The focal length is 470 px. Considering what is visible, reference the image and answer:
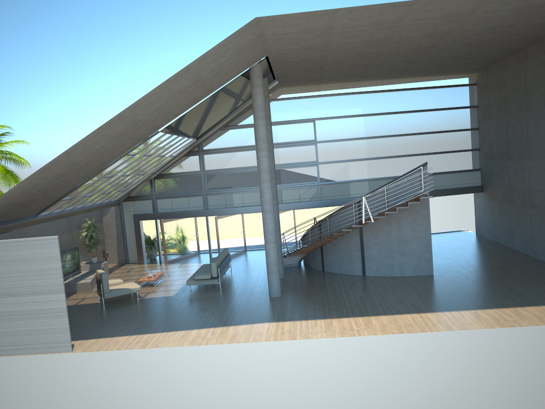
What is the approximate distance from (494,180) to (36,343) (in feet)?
56.9

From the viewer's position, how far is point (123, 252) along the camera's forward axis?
21841mm

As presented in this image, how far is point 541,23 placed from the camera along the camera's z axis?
12658 millimetres

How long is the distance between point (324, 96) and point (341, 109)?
958mm

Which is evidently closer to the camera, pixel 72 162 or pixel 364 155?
pixel 72 162

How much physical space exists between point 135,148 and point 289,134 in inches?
307

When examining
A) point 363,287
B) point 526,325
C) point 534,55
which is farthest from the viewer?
point 534,55

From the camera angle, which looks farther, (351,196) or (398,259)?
(351,196)

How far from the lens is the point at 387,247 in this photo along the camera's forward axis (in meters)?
15.4

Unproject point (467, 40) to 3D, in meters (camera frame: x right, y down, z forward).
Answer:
(5.76, -4.85, 13.98)

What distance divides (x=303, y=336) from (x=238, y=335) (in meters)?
1.58

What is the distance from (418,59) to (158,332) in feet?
40.0

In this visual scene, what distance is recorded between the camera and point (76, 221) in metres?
19.5

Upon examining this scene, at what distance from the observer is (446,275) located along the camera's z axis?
15058 millimetres

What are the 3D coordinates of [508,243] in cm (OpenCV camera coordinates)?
(923, 153, 1847)

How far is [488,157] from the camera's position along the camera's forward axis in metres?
19.8

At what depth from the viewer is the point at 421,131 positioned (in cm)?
2046

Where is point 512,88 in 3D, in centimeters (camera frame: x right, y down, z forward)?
(868, -419, 1709)

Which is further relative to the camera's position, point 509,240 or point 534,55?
point 509,240

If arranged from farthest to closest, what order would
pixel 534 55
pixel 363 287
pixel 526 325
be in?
pixel 534 55, pixel 363 287, pixel 526 325

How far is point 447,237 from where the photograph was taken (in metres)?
21.4

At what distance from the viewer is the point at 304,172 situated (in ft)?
66.3

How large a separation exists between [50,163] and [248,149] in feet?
33.9
